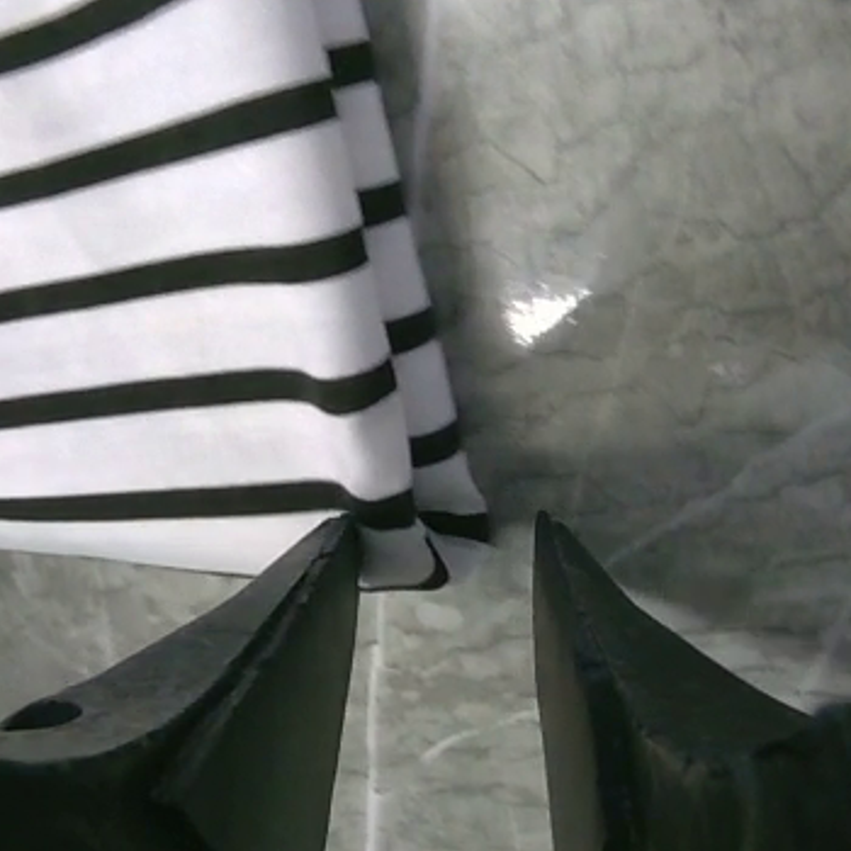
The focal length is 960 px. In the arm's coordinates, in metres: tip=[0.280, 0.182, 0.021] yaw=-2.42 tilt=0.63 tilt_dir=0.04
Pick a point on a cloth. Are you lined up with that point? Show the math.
Cloth: pixel (49, 266)
Going straight down, the gripper lands at: (442, 544)
Gap right in the picture ≈ -0.065 m
Gap up in the picture ≈ 0.038 m
Picture right, in the arm's axes = (cos(yaw), sin(yaw)) = (cos(-2.42), sin(-2.42)) = (-0.751, -0.661)
Picture up, in the arm's axes = (-sin(yaw), cos(yaw)) = (0.661, -0.751)
Move = gap right * picture right + gap up * picture up = -0.065 * (-0.751, -0.661) + 0.038 * (0.661, -0.751) = (0.074, 0.014) m
Target = tip + move = (0.280, 0.182) + (0.074, 0.014) = (0.354, 0.196) m
Distance to move = sqrt(0.074^2 + 0.014^2) = 0.075 m
Lined up (within 0.02 m)? 0.075 >= 0.02, so no
